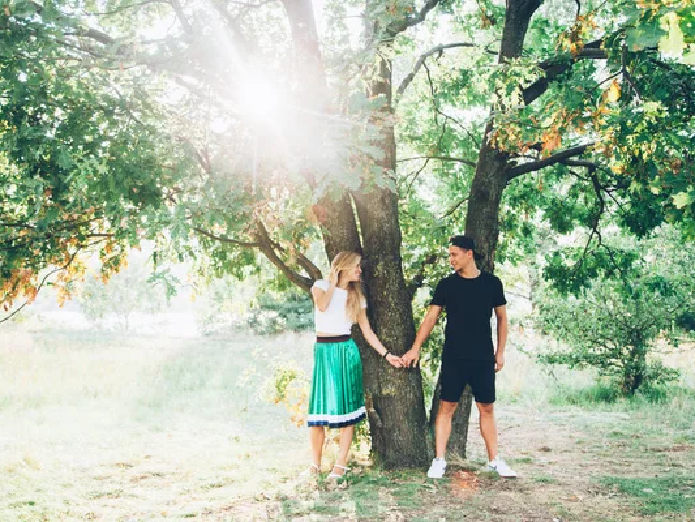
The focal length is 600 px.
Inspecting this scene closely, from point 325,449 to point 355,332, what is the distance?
1430mm

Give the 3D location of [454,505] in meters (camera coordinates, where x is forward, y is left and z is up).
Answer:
(4.53, -0.80, -1.84)

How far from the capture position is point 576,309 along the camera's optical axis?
10.2 metres

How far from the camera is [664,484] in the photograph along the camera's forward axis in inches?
209

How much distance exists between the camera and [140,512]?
4.98m

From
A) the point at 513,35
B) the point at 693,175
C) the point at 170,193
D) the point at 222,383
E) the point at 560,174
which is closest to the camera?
the point at 693,175

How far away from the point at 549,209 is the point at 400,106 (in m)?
2.35

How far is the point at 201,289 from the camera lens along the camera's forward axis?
290 inches

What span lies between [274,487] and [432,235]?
2.88m

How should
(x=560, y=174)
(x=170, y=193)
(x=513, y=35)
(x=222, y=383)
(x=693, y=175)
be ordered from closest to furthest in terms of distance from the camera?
(x=693, y=175) < (x=170, y=193) < (x=513, y=35) < (x=560, y=174) < (x=222, y=383)

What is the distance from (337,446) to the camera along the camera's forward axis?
6.29m

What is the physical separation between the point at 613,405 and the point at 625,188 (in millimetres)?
5024

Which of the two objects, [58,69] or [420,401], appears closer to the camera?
[58,69]

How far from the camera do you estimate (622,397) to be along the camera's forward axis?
10.2m

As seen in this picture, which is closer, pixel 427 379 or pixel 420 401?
pixel 420 401

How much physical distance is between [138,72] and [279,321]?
2002cm

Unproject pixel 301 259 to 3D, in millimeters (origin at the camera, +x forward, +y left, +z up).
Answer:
(5908, 448, 19)

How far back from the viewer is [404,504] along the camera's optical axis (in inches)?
178

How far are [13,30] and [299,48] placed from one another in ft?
7.18

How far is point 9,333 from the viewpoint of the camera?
68.0 feet

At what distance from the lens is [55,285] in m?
5.91

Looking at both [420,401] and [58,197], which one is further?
[420,401]

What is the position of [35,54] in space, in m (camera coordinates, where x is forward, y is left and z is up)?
(4.31, 2.24, 1.48)
